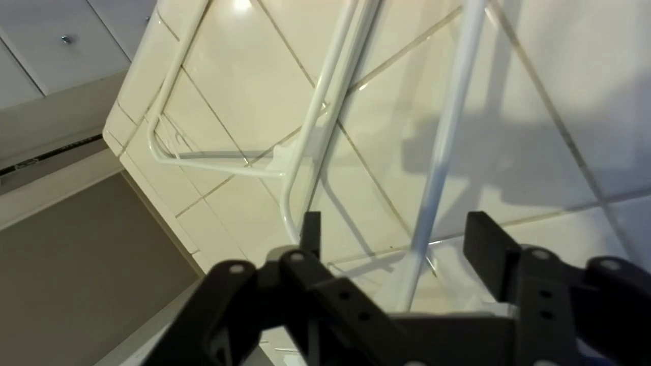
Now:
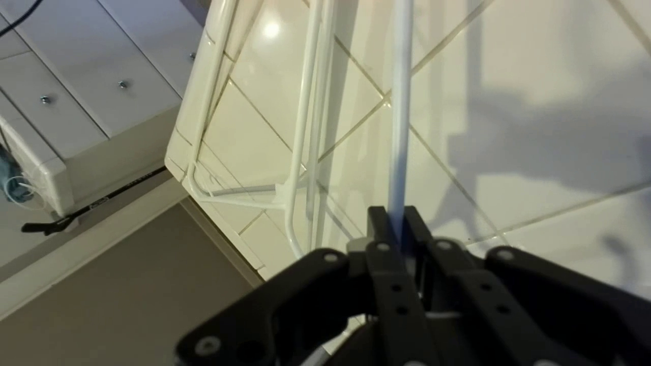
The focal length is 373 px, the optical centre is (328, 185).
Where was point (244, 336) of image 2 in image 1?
on the gripper
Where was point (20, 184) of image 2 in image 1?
out of view
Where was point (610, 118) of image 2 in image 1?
[513, 153]
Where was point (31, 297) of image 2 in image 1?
out of view
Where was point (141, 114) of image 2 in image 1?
[84, 74]
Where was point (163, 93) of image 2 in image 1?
[111, 55]
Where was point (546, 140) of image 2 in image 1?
[462, 164]
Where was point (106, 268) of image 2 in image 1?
[29, 235]
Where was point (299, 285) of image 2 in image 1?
on the gripper
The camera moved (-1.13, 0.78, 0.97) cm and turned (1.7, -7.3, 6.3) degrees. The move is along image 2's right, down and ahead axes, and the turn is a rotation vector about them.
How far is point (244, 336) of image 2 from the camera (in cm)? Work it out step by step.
Same point in image 1: it moves with the camera, so can't triangulate
Estimated depth ≈ 8.7 cm
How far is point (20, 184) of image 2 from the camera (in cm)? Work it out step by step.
Same point in image 1: out of view, so can't triangulate
Estimated depth ≈ 132.4 cm
